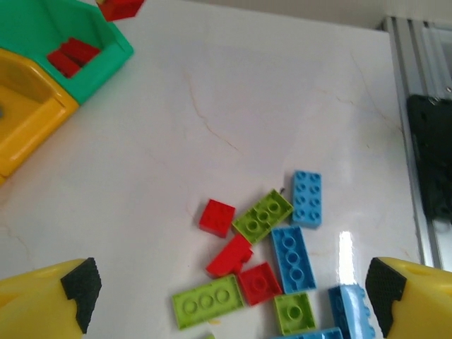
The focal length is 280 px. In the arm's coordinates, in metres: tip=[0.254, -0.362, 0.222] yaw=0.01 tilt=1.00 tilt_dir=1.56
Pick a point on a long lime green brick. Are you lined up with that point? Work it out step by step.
Long lime green brick: pixel (210, 300)
Where the gripper would land if lowered straight down: (225, 314)
Offset right in the picture ≈ -0.014 m
Offset up in the picture ≈ 0.012 m
Picture right, in the arm's axes = (cos(yaw), sin(yaw)) = (cos(0.01), sin(0.01)) = (1.000, 0.010)
Picture up, in the arm's axes = (-sin(yaw), cos(yaw)) = (-0.010, 1.000)
Move = offset right × picture right + offset up × picture up = -0.014 × (1.000, 0.010) + 0.012 × (-0.010, 1.000) = (-0.014, 0.012) m
New position = tip + move = (0.254, -0.362) + (-0.014, 0.012) = (0.240, -0.350) m
Length of the move = √((-0.014)² + 0.012²) = 0.018 m
Lined up (within 0.02 m)? 0.018 < 0.02, so yes
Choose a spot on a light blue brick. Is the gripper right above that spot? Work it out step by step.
Light blue brick: pixel (295, 270)
Where the gripper would land if lowered straight down: (225, 314)
Offset right in the picture ≈ 0.069 m
Offset up in the picture ≈ 0.038 m
Picture right, in the arm's axes = (cos(yaw), sin(yaw)) = (cos(0.01), sin(0.01)) = (1.000, 0.010)
Picture up, in the arm's axes = (-sin(yaw), cos(yaw)) = (-0.010, 1.000)
Move = offset right × picture right + offset up × picture up = 0.069 × (1.000, 0.010) + 0.038 × (-0.010, 1.000) = (0.069, 0.039) m
New position = tip + move = (0.254, -0.362) + (0.069, 0.039) = (0.323, -0.323) m
Length of the move = √(0.069² + 0.039²) = 0.079 m
Lined up (within 0.02 m)? 0.079 ≥ 0.02, so no
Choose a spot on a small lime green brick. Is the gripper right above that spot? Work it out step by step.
Small lime green brick: pixel (295, 318)
Where the gripper would land if lowered straight down: (225, 314)
Offset right in the picture ≈ 0.064 m
Offset up in the picture ≈ -0.005 m
Picture right, in the arm's axes = (cos(yaw), sin(yaw)) = (cos(0.01), sin(0.01)) = (1.000, 0.010)
Picture up, in the arm's axes = (-sin(yaw), cos(yaw)) = (-0.010, 1.000)
Move = offset right × picture right + offset up × picture up = 0.064 × (1.000, 0.010) + (-0.005) × (-0.010, 1.000) = (0.064, -0.004) m
New position = tip + move = (0.254, -0.362) + (0.064, -0.004) = (0.318, -0.366) m
Length of the move = √(0.064² + (-0.004)²) = 0.064 m
Lined up (within 0.02 m)? 0.064 ≥ 0.02, so no
